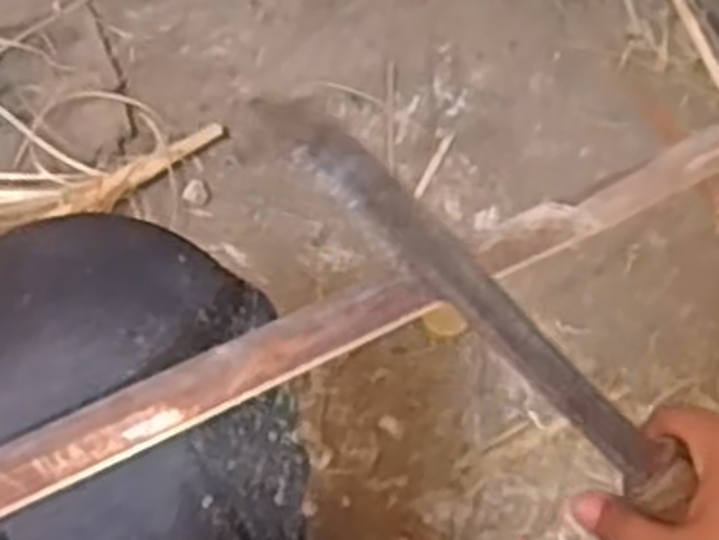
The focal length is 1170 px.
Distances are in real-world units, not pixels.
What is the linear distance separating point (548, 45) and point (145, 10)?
378 mm

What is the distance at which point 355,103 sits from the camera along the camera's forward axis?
1053mm

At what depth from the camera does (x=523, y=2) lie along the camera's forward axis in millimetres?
1132

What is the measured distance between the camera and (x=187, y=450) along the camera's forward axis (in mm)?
442

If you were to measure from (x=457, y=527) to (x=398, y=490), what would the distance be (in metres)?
0.05

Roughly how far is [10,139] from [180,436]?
617 mm

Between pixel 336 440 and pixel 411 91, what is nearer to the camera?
pixel 336 440

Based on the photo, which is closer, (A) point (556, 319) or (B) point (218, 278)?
(B) point (218, 278)

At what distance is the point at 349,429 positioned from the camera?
890 mm

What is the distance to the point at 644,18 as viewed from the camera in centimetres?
112.5

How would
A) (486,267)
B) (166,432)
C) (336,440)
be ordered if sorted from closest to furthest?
(166,432), (486,267), (336,440)

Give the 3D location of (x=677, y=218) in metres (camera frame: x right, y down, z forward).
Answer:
(0.275, -0.044, 1.021)

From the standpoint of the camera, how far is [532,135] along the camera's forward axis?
1.05 meters

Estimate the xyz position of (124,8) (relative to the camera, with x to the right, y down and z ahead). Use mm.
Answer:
(-219, -243, 1078)

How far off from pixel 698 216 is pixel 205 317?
0.66 m

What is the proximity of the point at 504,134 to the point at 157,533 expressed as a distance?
0.69 m

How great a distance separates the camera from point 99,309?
0.44 m

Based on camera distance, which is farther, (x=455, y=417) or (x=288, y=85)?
(x=288, y=85)

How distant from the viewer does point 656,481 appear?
0.46m

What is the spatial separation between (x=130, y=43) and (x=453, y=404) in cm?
44.7

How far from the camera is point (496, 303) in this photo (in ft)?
1.52

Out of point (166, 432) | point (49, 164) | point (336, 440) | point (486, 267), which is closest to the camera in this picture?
point (166, 432)

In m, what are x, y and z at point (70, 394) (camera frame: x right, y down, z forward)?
(-0.107, 0.046, 0.428)
